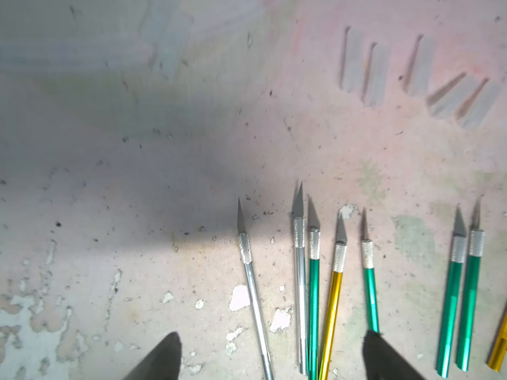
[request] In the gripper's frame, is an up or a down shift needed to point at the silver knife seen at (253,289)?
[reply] down
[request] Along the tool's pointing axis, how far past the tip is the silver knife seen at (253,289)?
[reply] 5.9 cm
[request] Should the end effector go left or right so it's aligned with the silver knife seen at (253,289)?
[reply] left
